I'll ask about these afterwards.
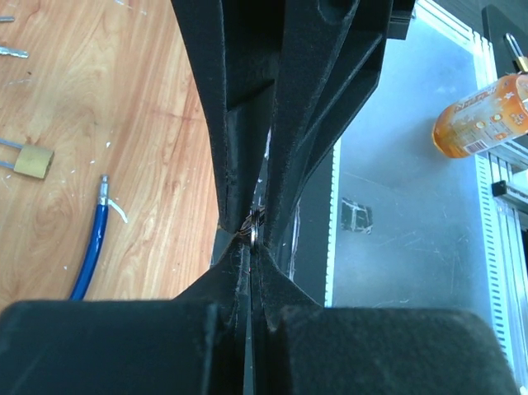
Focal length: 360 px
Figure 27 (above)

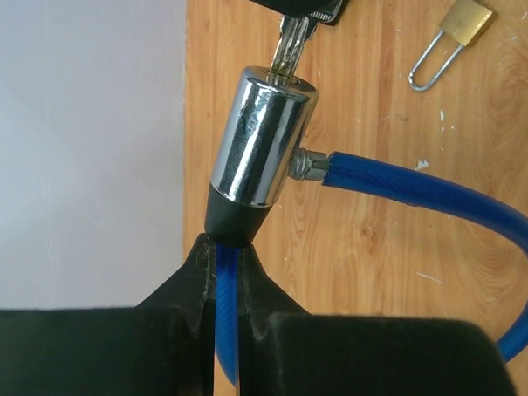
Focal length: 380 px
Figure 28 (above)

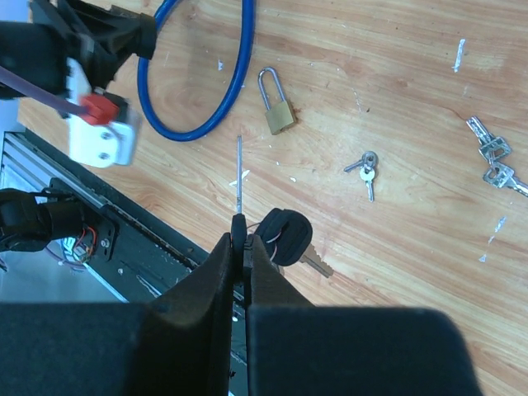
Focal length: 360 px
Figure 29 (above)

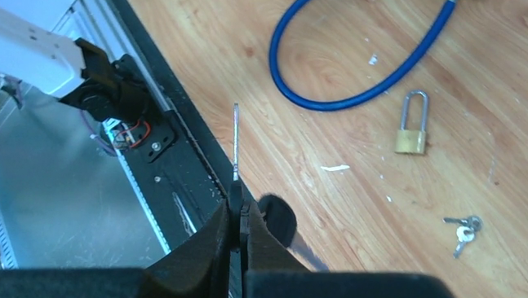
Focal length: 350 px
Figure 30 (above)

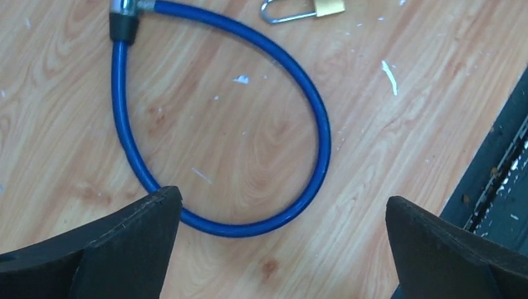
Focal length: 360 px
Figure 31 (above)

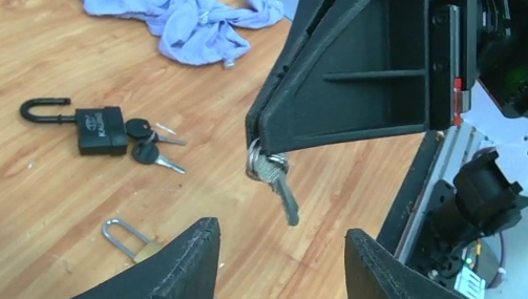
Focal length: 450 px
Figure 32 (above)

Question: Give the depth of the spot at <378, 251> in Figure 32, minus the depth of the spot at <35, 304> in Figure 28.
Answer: -46.7 centimeters

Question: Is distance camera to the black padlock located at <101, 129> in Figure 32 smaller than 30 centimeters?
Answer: no

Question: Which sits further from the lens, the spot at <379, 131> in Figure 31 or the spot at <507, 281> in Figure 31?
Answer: the spot at <379, 131> in Figure 31

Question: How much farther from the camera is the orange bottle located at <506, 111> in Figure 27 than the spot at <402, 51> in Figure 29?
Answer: 23.3 centimeters

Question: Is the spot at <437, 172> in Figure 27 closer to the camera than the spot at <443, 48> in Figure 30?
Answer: no

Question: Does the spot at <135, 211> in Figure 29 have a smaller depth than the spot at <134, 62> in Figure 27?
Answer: no

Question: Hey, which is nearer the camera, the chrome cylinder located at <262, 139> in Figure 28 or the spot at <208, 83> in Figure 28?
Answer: the chrome cylinder located at <262, 139> in Figure 28

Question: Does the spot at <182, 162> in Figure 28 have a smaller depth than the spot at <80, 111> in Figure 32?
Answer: no

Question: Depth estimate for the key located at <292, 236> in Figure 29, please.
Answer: 17.6 centimeters

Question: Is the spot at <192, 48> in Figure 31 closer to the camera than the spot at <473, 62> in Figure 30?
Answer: yes

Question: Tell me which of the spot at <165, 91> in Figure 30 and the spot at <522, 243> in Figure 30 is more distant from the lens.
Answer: the spot at <165, 91> in Figure 30

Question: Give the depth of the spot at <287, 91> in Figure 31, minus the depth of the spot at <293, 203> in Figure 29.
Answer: -6.1 centimeters

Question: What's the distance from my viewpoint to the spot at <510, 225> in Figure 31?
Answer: 33.3 centimeters

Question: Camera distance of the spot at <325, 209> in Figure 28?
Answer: 41.7 centimeters

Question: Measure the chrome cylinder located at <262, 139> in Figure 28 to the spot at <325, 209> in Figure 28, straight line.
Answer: 31.1 centimeters

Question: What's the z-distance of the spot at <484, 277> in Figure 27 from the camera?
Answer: 62.5 centimeters

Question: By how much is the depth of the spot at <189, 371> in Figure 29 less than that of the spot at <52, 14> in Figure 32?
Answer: 55.7 centimeters

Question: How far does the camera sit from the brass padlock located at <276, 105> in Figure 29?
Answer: 37.4 centimeters

